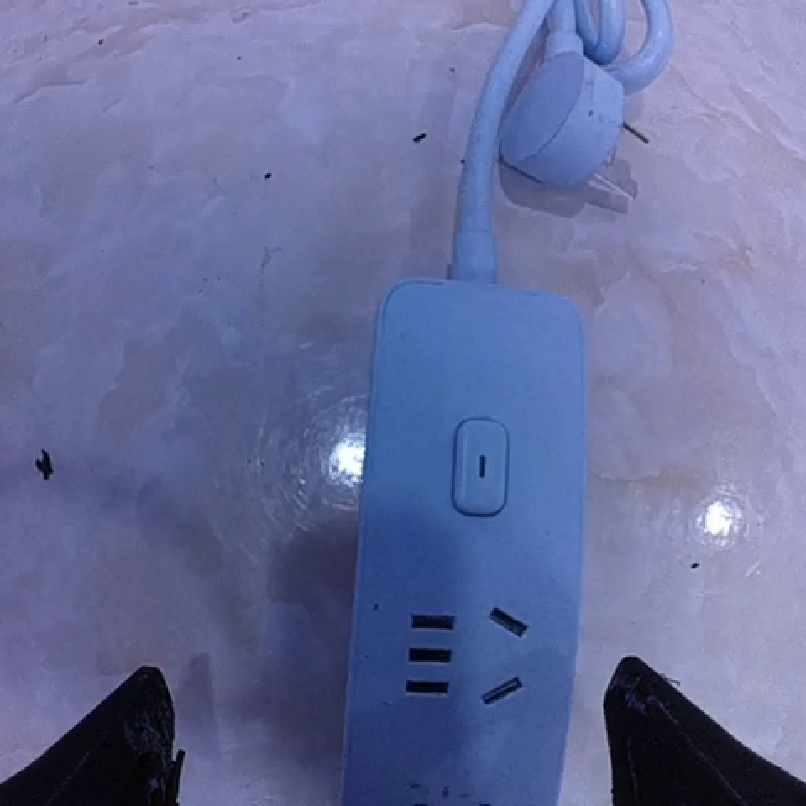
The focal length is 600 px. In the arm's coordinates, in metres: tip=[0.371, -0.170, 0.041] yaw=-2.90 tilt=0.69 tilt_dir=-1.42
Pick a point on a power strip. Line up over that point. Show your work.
Power strip: at (467, 596)
Where the gripper would land: (387, 693)
Offset right in the picture ≈ 0.014 m
Offset up in the picture ≈ 0.017 m
Picture right, in the arm's axes = (cos(yaw), sin(yaw)) = (cos(-2.90), sin(-2.90)) = (-0.971, -0.239)
Picture up, in the arm's axes = (-sin(yaw), cos(yaw)) = (0.239, -0.971)
Move = offset right × picture right + offset up × picture up = 0.014 × (-0.971, -0.239) + 0.017 × (0.239, -0.971) = (-0.010, -0.020) m
Goal = tip + move = (0.371, -0.170) + (-0.010, -0.020) = (0.361, -0.190) m
Distance to move = √((-0.010)² + (-0.020)²) = 0.022 m
Lined up before moving (within 0.02 m)? 0.022 ≥ 0.02, so no
